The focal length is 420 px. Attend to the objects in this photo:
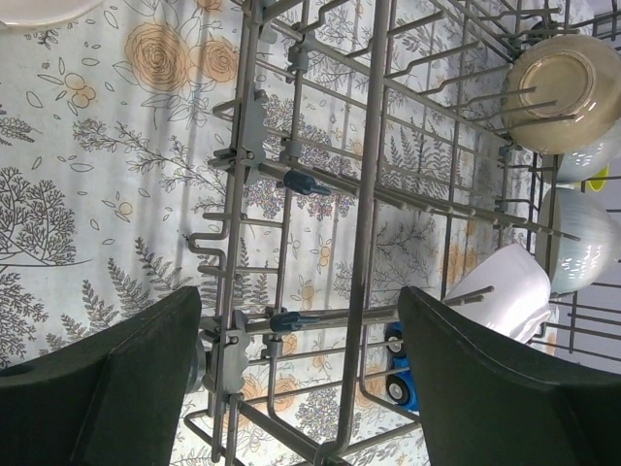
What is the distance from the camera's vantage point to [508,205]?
1.674 ft

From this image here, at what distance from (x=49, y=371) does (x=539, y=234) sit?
1.605 ft

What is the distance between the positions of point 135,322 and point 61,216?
150 millimetres

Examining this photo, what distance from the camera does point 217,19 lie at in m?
0.27

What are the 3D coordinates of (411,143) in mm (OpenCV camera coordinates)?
(100, -89, 413)

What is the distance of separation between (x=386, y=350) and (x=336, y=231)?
14.1 centimetres

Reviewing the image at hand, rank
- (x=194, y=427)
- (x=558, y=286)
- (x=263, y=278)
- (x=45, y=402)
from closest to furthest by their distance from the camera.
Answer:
(x=45, y=402) → (x=194, y=427) → (x=263, y=278) → (x=558, y=286)

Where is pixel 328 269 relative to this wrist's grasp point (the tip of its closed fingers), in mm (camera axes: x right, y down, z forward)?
(18, 10, 202)

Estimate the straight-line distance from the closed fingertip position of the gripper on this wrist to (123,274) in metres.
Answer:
0.14

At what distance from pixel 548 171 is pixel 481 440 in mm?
467

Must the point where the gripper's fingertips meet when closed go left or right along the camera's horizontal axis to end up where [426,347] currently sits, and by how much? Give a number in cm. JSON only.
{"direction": "right", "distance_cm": 3.6}

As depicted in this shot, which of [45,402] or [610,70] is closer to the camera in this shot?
[45,402]

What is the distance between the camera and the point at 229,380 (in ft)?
0.64

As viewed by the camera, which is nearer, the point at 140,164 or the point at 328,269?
the point at 140,164

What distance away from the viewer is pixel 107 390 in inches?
3.03

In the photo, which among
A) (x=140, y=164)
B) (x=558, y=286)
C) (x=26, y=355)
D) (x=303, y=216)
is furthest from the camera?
(x=558, y=286)

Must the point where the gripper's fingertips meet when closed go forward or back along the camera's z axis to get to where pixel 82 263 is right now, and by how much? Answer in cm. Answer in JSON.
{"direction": "forward", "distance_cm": 8.0}

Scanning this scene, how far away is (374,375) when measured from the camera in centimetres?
36.7

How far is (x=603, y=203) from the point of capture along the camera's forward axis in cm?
73.8

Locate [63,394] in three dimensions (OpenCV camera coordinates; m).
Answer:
(-0.038, 0.025, 0.063)

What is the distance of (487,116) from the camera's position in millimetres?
469

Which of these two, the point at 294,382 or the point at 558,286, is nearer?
the point at 294,382

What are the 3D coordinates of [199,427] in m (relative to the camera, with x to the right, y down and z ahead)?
(-0.073, 0.127, 0.269)

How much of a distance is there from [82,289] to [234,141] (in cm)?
12.2

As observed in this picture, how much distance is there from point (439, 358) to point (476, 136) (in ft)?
1.46

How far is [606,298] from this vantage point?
724 millimetres

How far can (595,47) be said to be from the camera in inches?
14.83
